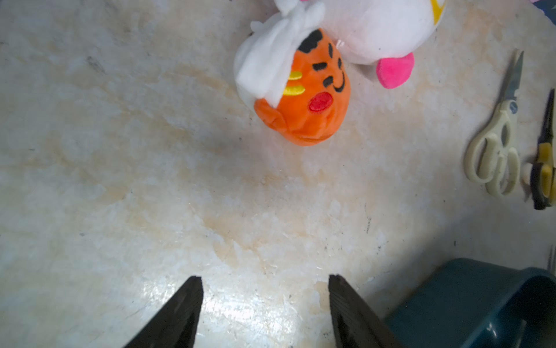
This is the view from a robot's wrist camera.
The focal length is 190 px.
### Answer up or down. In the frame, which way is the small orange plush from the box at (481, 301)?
up

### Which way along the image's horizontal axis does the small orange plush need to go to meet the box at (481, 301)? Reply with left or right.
right

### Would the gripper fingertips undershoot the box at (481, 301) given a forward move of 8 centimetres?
no

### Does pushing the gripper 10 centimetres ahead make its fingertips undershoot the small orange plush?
no

